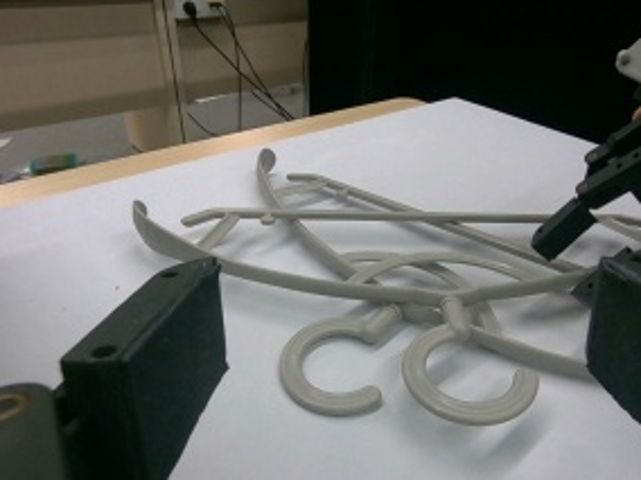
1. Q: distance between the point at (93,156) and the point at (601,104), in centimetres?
186.9
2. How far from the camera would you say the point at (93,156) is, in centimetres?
208.5
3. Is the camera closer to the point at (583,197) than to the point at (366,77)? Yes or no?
Yes
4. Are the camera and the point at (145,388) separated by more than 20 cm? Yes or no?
No
